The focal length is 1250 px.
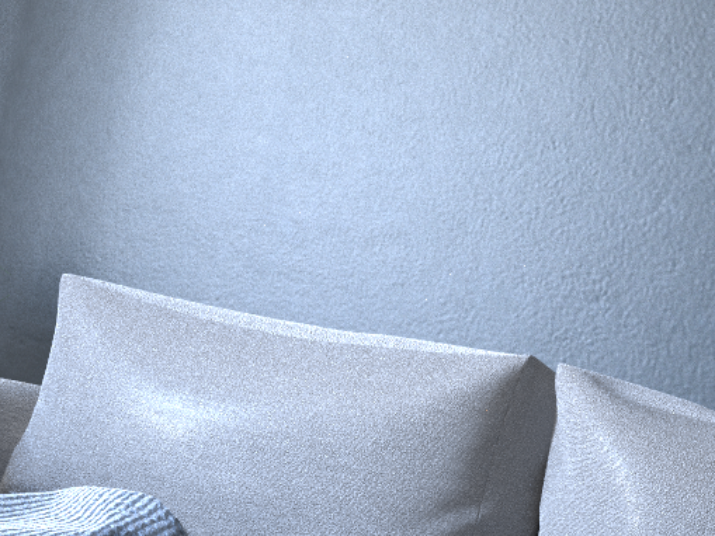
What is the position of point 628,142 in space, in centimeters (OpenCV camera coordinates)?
(43, -20, 196)

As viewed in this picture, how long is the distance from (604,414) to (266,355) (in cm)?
52

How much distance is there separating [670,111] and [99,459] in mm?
1021

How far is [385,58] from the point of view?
7.21 feet

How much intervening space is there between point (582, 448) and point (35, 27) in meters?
1.62

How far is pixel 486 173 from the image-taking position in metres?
2.07

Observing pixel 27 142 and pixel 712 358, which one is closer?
pixel 712 358

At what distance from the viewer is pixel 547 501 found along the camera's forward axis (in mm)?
1619

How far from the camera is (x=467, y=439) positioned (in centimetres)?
165

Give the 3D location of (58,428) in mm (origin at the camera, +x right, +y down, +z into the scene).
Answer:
(-459, 247, 1920)

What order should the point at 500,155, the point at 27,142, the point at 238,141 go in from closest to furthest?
the point at 500,155 < the point at 238,141 < the point at 27,142

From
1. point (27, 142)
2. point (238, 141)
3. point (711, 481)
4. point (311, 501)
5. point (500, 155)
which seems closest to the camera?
point (711, 481)

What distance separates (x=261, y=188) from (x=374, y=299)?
322 millimetres

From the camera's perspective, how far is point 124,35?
2.50m

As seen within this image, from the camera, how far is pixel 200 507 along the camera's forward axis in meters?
1.75

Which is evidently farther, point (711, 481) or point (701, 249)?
point (701, 249)

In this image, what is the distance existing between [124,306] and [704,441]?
37.0 inches

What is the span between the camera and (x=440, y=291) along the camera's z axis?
208 centimetres

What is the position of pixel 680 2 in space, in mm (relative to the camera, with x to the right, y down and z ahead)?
(509, -419, 1950)

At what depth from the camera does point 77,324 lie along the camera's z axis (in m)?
1.98

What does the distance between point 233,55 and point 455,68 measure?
0.47m

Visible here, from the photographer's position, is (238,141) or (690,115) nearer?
(690,115)

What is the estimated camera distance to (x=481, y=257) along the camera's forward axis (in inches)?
80.7
